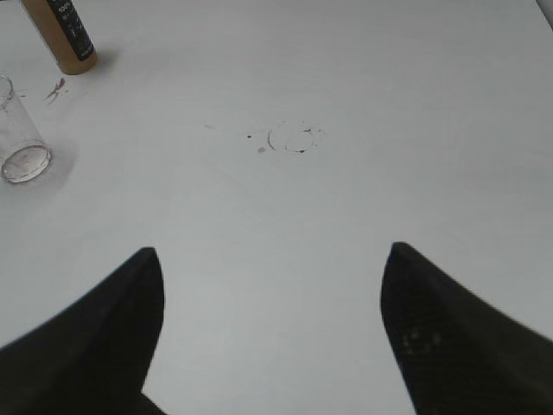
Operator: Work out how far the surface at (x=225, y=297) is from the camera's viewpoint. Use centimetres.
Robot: 34.8cm
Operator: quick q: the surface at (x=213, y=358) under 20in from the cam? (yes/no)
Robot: yes
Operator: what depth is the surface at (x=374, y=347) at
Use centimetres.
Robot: 31.4cm
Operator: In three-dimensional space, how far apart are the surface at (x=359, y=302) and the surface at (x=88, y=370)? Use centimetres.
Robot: 28.4cm
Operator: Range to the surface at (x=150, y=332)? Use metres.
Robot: 0.109m
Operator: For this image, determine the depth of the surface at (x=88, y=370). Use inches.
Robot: 2.9in
